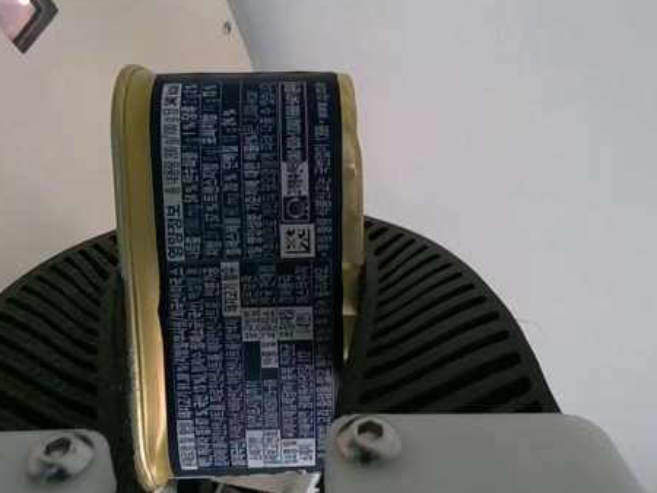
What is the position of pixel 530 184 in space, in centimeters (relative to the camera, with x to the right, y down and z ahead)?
(27.3, -8.5, 78.4)

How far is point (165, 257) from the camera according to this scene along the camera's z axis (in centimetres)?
10.8

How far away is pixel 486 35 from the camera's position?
0.62 metres

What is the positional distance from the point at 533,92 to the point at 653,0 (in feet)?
0.51

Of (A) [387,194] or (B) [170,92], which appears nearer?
(B) [170,92]

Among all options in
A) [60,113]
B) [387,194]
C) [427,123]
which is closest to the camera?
[60,113]

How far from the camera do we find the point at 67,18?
1.626 ft

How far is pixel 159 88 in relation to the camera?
10.4 centimetres

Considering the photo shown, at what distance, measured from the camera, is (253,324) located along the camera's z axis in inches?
4.42

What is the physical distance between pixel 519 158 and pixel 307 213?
70.3cm

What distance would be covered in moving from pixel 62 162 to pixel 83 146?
30 mm

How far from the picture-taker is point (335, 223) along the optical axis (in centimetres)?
11.0

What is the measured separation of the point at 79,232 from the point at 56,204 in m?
0.05

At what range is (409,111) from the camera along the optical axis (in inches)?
29.96

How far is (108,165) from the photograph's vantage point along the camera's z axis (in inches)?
23.87

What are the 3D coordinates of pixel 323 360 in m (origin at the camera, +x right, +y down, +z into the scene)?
(-0.001, 0.023, 0.115)

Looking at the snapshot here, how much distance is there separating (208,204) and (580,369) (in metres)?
1.17

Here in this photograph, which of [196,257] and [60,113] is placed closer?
[196,257]

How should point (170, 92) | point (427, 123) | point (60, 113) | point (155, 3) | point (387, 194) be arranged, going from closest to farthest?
point (170, 92) → point (60, 113) → point (155, 3) → point (427, 123) → point (387, 194)

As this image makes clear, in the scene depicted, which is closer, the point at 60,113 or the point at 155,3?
the point at 60,113

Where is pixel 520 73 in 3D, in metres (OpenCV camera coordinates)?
(0.217, -0.197, 0.648)

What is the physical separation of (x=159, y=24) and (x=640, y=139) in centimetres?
55.7

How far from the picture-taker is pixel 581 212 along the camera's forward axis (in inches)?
31.02
